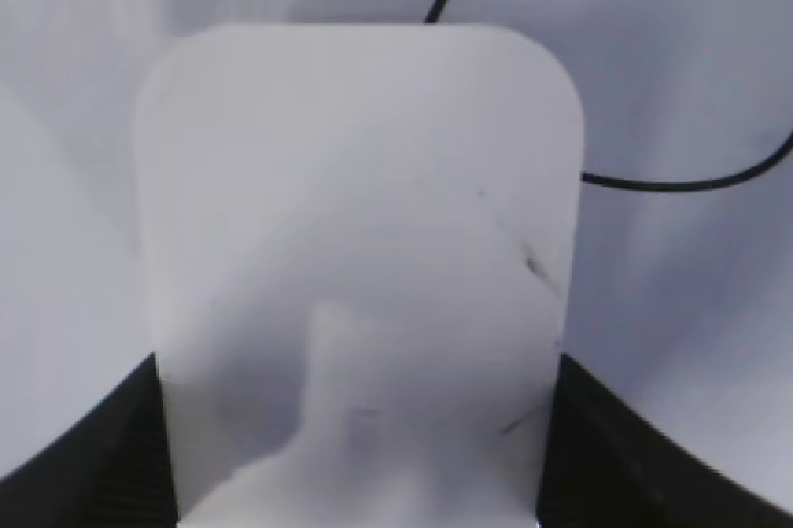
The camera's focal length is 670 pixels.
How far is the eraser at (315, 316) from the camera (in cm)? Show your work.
Physical size ≈ 6.1 cm
Opposite edges: (150, 316), (563, 316)
Apparent size = 563 - 150 = 413 px
Depth = focal length · physical size / apparent size = 670 · 6.1 / 413 = 9.9 cm
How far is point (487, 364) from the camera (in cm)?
10.2
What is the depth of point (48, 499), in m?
0.074
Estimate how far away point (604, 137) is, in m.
0.132
